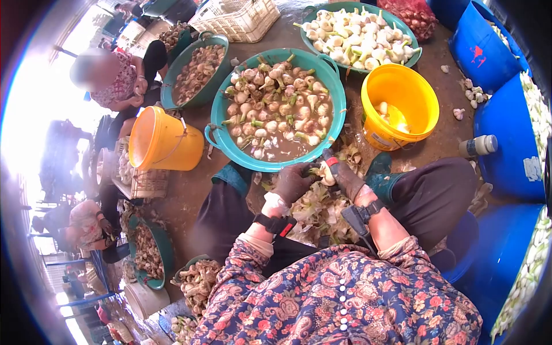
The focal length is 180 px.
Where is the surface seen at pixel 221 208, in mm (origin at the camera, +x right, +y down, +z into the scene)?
(-199, 91, 492)

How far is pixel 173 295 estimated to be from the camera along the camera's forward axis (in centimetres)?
85.4

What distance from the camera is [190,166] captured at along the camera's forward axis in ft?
2.81

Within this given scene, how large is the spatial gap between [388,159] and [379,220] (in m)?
0.37

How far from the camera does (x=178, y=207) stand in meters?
0.91

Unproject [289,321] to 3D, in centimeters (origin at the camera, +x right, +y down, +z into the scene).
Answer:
(0.1, 18.3, 17.0)

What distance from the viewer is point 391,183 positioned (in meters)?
0.43

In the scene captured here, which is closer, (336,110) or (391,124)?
(336,110)

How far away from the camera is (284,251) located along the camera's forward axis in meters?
0.42

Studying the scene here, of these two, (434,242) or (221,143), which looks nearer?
(434,242)

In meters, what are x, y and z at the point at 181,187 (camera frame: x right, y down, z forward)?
(-0.640, 0.061, 0.923)

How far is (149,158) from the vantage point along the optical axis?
56.1 centimetres

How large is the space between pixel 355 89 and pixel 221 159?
2.344 ft

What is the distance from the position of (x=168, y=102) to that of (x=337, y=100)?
0.96m

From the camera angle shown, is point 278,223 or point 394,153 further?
point 394,153

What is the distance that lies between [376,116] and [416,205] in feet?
0.85

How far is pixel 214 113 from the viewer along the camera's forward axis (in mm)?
691

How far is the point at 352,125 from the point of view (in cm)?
68.9

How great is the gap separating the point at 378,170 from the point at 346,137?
7.36 inches

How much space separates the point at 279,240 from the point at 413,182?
1.281ft

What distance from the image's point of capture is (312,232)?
2.052ft
